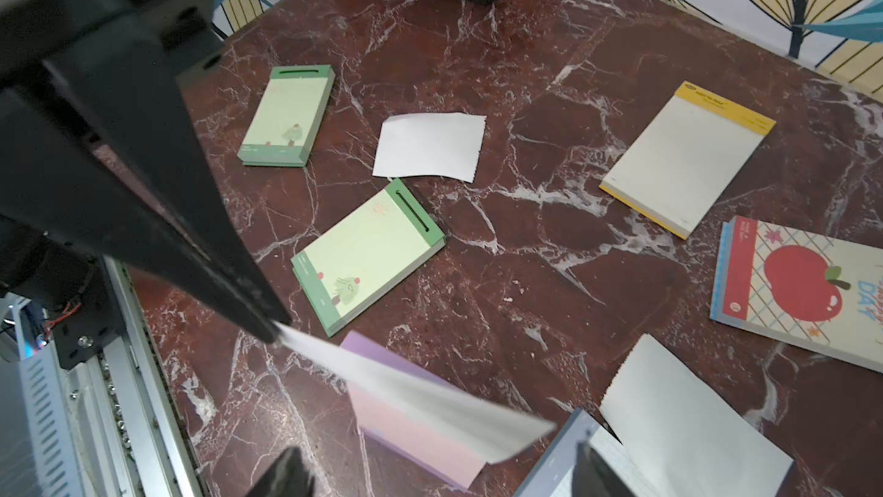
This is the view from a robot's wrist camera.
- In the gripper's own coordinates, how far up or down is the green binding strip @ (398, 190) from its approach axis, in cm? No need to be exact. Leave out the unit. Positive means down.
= 8
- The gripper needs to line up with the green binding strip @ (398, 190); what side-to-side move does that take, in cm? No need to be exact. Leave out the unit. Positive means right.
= -4
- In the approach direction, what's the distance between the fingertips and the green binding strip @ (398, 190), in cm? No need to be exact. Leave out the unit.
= 36
